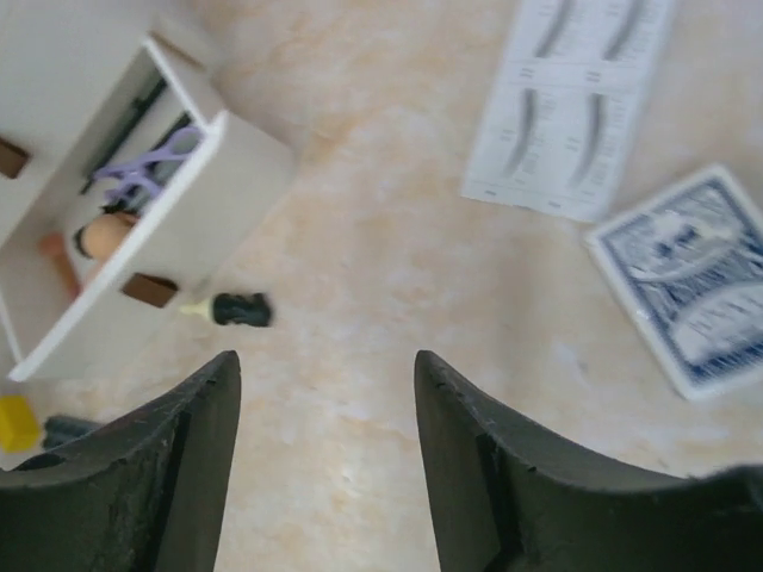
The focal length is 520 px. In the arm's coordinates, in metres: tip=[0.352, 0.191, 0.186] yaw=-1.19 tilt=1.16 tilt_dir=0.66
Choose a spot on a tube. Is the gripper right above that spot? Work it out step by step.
Tube: pixel (239, 310)
Going straight down, the gripper lands at: (488, 378)
Offset right in the picture ≈ -0.168 m
Offset up in the picture ≈ 0.050 m
Picture right, in the arm's axes = (cos(yaw), sin(yaw)) = (cos(-1.19), sin(-1.19)) = (0.372, -0.928)
Picture up, in the arm's axes = (-sin(yaw), cos(yaw)) = (0.928, 0.372)
Move = offset right × picture right + offset up × picture up = -0.168 × (0.372, -0.928) + 0.050 × (0.928, 0.372) = (-0.016, 0.175) m
New position = tip + move = (0.352, 0.191) + (-0.016, 0.175) = (0.336, 0.366) m
Length of the move = √((-0.016)² + 0.175²) = 0.176 m
Lined up (within 0.02 m)? 0.176 ≥ 0.02, so no
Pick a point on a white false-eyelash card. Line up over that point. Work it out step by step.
White false-eyelash card: pixel (569, 101)
Going straight down, the gripper lands at: (488, 378)
Offset right in the picture ≈ 0.056 m
Offset up in the picture ≈ 0.149 m
Picture right, in the arm's axes = (cos(yaw), sin(yaw)) = (cos(-1.19), sin(-1.19)) = (0.372, -0.928)
Picture up, in the arm's axes = (-sin(yaw), cos(yaw)) = (0.928, 0.372)
Move = offset right × picture right + offset up × picture up = 0.056 × (0.372, -0.928) + 0.149 × (0.928, 0.372) = (0.159, 0.003) m
New position = tip + move = (0.352, 0.191) + (0.159, 0.003) = (0.511, 0.194) m
Length of the move = √(0.159² + 0.003²) = 0.159 m
Lined up already (within 0.02 m)? 0.159 ≥ 0.02, so no
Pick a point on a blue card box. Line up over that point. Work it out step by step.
Blue card box: pixel (715, 277)
Going straight down, the gripper lands at: (488, 378)
Offset right in the picture ≈ 0.108 m
Offset up in the picture ≈ 0.042 m
Picture right, in the arm's axes = (cos(yaw), sin(yaw)) = (cos(-1.19), sin(-1.19)) = (0.372, -0.928)
Picture up, in the arm's axes = (-sin(yaw), cos(yaw)) = (0.928, 0.372)
Move = offset right × picture right + offset up × picture up = 0.108 × (0.372, -0.928) + 0.042 × (0.928, 0.372) = (0.079, -0.085) m
New position = tip + move = (0.352, 0.191) + (0.079, -0.085) = (0.431, 0.106) m
Length of the move = √(0.079² + (-0.085)²) = 0.116 m
Lined up already (within 0.02 m)? 0.116 ≥ 0.02, so no
